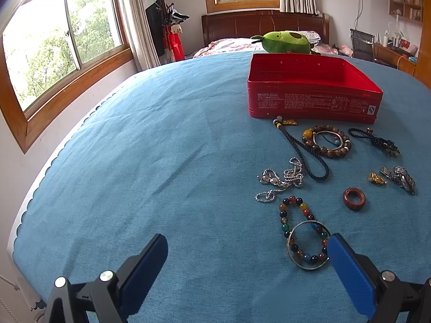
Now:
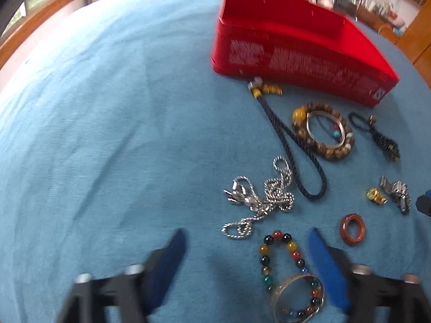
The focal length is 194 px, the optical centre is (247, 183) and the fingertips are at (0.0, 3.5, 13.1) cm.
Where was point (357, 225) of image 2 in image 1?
[357, 195]
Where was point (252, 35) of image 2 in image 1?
[269, 88]
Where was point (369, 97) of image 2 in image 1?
[364, 115]
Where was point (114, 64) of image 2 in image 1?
[181, 112]
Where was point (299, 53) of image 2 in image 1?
[302, 94]
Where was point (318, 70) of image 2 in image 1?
[318, 102]
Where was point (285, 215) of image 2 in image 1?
[299, 190]
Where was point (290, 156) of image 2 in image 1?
[302, 157]
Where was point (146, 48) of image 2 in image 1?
[203, 103]
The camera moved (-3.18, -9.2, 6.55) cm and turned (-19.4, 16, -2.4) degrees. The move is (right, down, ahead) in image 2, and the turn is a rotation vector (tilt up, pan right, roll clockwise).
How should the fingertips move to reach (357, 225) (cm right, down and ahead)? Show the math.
Match in image 1: (357, 195)
Lens distortion: large, but it mostly cancels out here
Corrected for the turn = (357, 195) rotated by (19.4, -16, 2.4) degrees = (296, 133)
Parallax in y = 133 - 225 = -92 px
Pixels from centre = 133 - 183 = -50 px
Depth = (focal length × move down - pixels from centre × move ahead) / parallax = (194 × (-9.2) - (-50) × 6.55) / (-92) = (-1784.8 - (-327.5)) / (-92) = -1457.3 / (-92) = 15.8 cm
Right of the camera ≈ 10.3 cm
Down from the camera ≈ 3.9 cm
Offset = (right, down, depth) - fingertips = (10.3, 3.9, 15.8) - (0.0, 3.5, 13.1) = (10.3, 0.4, 2.7) cm
Between the fingers? no
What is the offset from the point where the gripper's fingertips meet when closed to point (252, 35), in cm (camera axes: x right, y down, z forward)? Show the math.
Match in image 1: (269, 88)
Lens distortion: too large to triangulate
Depth by eye ≈ 14.1 cm
Right of the camera ≈ 0.4 cm
Down from the camera ≈ -13.7 cm
Offset = (right, down, depth) - fingertips = (0.4, -13.7, 14.1) - (0.0, 3.5, 13.1) = (0.4, -17.2, 1.0) cm
Between the fingers? no
